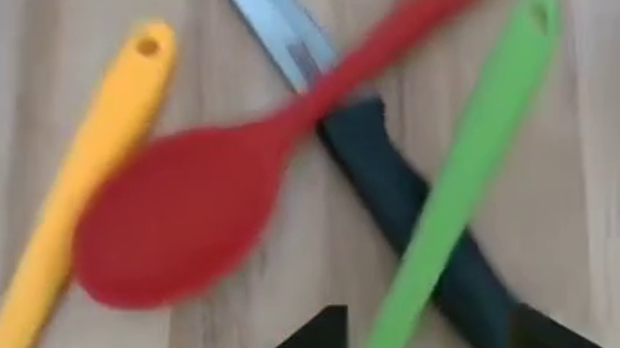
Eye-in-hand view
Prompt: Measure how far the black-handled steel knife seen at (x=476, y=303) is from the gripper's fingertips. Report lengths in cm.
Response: It measures 7.4 cm.

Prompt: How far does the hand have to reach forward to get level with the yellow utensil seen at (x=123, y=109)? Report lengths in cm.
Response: 7.6 cm along the approach axis.

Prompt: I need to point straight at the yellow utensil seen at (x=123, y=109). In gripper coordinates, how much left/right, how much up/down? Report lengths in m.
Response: Aligning the claw with the yellow utensil seen at (x=123, y=109) in the gripper's own frame takes 0.082 m left and 0.028 m up.

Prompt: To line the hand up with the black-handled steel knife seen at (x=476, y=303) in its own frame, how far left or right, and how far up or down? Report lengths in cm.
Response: Move the gripper 2.3 cm right and 3.0 cm down.

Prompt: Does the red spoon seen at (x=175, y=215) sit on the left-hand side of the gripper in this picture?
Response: Yes.

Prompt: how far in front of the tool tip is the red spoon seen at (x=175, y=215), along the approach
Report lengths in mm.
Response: 56 mm.

